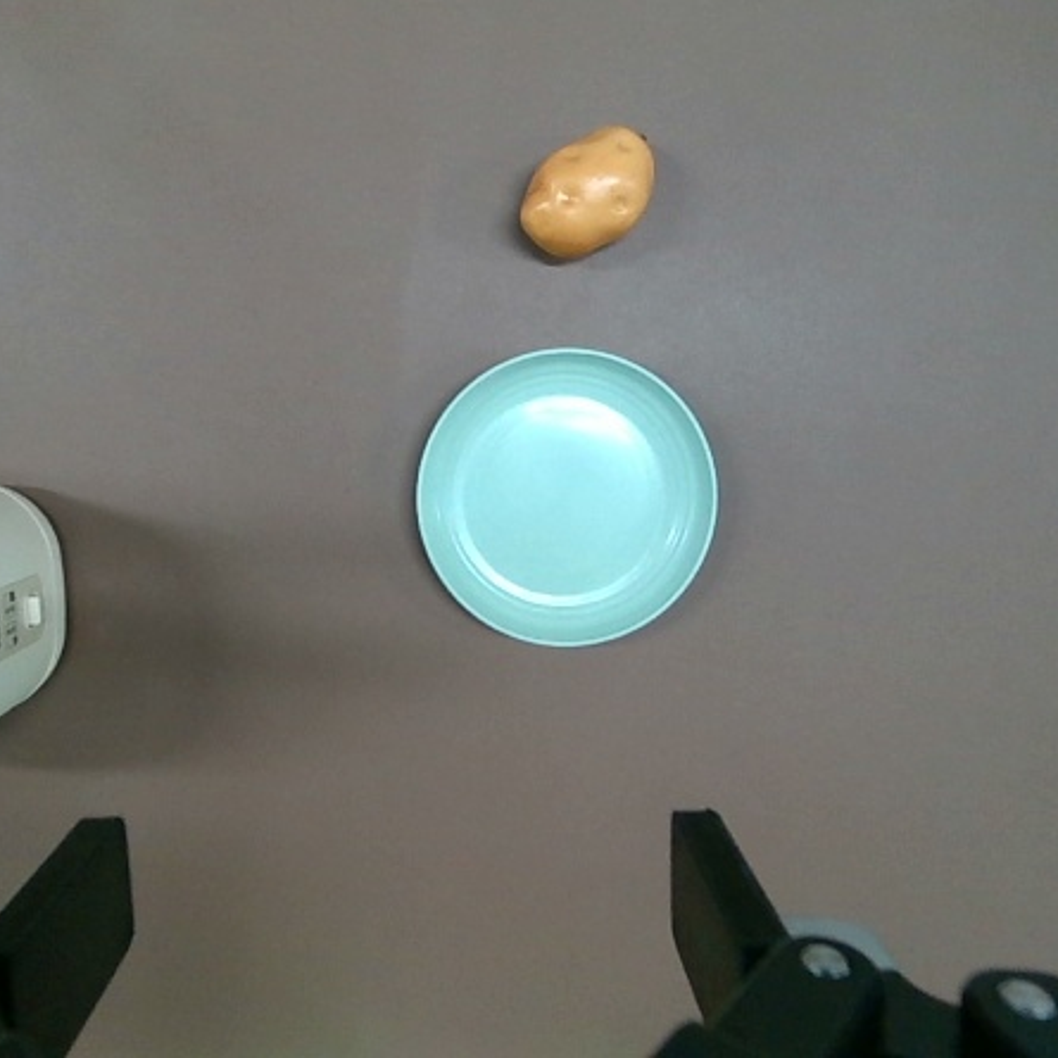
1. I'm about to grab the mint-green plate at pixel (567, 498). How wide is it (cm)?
19.9 centimeters
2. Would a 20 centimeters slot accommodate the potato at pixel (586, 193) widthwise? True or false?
true
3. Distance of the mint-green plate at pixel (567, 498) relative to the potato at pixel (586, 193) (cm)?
19.7 centimeters
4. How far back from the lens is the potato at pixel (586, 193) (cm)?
56.0 centimeters
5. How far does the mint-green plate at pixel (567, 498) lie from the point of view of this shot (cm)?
62.2 centimeters
